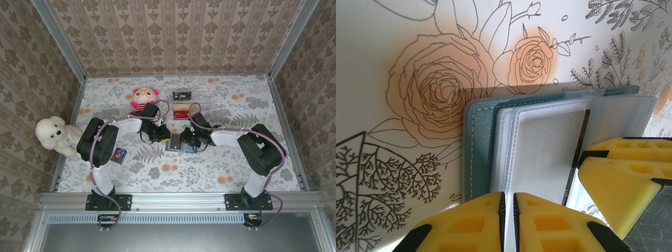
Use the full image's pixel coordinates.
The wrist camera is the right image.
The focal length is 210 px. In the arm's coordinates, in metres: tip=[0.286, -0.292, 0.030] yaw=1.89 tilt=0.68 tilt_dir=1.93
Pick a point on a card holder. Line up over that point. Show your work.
Card holder: at (478, 147)
Where the gripper would land: (501, 193)
Offset right in the picture ≈ -0.007 m
Offset up in the picture ≈ 0.027 m
Picture right, in the arm's axes = (cos(yaw), sin(yaw)) = (cos(1.89), sin(1.89)) = (-0.314, 0.949)
Picture up, in the arm's axes = (-sin(yaw), cos(yaw)) = (-0.949, -0.314)
Move = offset right × picture right + offset up × picture up = -0.007 × (-0.314, 0.949) + 0.027 × (-0.949, -0.314) = (-0.023, -0.015) m
Target = tip + move = (0.286, -0.292) + (-0.023, -0.015) = (0.263, -0.307) m
Distance to move = √((-0.023)² + (-0.015)²) = 0.027 m
Lined up before the move (within 0.02 m)? 0.027 ≥ 0.02, so no
